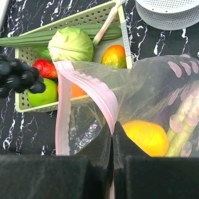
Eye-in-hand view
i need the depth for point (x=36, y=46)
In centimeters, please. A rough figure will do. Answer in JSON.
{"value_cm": 51}
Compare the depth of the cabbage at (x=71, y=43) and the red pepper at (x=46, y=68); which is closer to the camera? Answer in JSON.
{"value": "cabbage"}
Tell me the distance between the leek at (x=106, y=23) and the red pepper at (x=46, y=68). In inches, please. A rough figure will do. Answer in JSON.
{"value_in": 8}
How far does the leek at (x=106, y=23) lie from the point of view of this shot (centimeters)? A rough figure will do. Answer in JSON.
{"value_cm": 41}
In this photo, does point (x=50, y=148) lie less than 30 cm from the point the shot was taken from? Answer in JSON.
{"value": false}
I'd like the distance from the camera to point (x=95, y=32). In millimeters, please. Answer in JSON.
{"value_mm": 438}
